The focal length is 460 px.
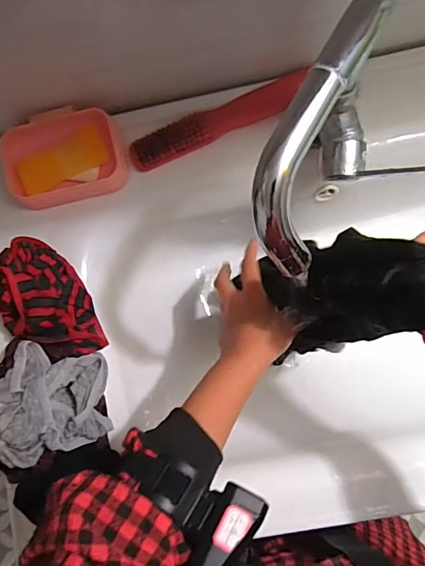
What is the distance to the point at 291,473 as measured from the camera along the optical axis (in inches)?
18.41

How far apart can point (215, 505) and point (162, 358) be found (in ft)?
0.848

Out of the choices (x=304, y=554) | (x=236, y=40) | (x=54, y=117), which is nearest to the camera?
(x=304, y=554)

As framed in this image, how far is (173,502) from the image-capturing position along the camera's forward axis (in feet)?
1.001

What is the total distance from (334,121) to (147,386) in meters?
0.340

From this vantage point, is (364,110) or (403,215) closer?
(364,110)

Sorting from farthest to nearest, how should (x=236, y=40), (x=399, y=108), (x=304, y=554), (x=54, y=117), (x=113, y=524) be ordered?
(x=236, y=40) → (x=399, y=108) → (x=54, y=117) → (x=304, y=554) → (x=113, y=524)

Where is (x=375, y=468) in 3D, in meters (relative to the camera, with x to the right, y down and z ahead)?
(0.166, 0.191, 0.462)

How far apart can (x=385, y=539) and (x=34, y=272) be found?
0.519m

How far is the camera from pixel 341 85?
11.14 inches

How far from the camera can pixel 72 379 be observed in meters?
0.451

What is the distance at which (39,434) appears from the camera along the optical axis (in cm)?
41.8

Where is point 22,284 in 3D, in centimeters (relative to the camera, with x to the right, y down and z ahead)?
(-18.6, 0.3, 43.9)

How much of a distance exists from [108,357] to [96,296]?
7.0cm

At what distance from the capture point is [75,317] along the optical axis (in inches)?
18.74

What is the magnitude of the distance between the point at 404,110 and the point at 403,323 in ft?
1.130

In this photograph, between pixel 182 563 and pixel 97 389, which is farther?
pixel 97 389

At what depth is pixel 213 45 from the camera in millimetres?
607

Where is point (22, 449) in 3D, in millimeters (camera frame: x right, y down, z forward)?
(-182, 160, 417)

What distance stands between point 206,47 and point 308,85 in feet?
1.244

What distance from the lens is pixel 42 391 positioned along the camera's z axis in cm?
43.4

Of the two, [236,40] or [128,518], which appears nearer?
[128,518]

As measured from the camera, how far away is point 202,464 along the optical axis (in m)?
0.332
